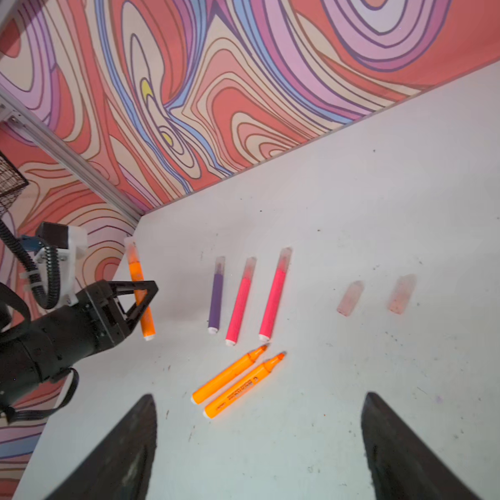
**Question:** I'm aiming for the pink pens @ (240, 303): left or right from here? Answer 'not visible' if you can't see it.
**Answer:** left

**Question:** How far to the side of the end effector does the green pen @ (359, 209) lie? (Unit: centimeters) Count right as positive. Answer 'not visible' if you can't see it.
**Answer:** not visible

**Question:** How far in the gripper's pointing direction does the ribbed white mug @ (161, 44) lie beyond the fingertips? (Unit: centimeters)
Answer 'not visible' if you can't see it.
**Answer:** not visible

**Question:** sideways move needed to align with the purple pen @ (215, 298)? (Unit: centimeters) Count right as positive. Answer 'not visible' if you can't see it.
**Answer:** -5.9

